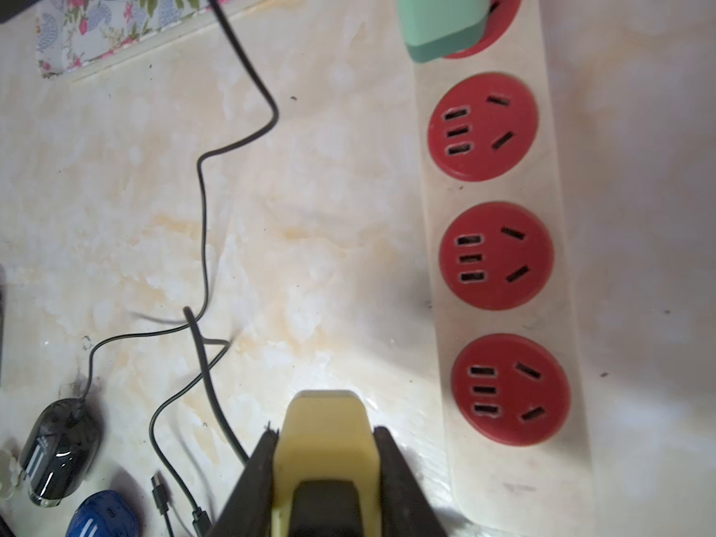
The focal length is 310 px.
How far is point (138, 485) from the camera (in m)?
0.242
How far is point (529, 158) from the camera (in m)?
0.112
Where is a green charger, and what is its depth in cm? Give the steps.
Location: (443, 26)
Opposite edges: (402, 31), (484, 31)
Size in the image = 484 - 402 = 82 px
Actual size ≈ 2.8 cm
Distance = focal length · actual size / size in the image = 310 · 2.8 / 82 = 10.6 cm
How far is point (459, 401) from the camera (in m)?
0.121
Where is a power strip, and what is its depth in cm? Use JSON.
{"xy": [502, 300], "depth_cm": 11.5}
